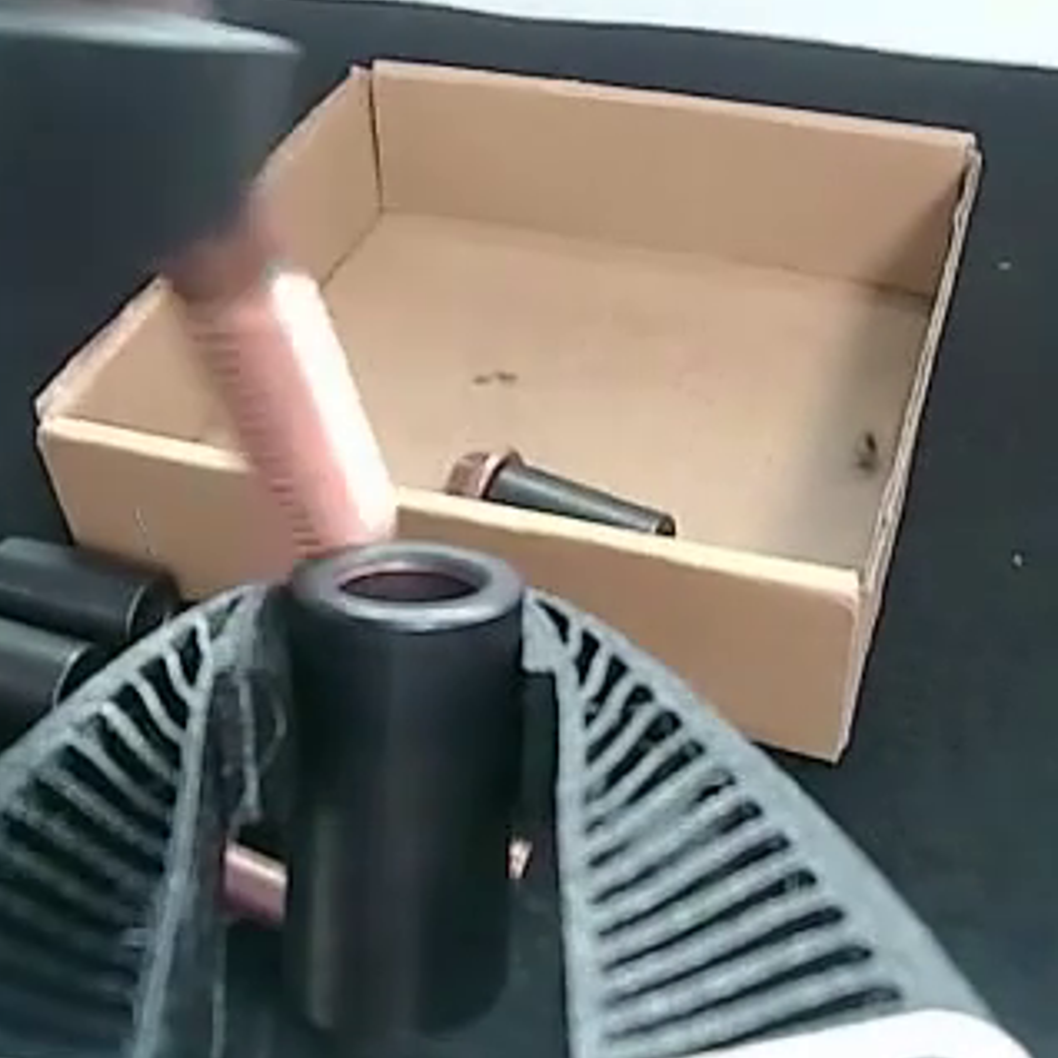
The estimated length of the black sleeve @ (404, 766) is 4 centimetres.
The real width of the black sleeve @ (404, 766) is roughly 2 centimetres.
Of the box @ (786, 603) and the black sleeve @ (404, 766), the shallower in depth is the black sleeve.
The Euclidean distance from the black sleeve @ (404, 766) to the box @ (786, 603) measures 14 centimetres.
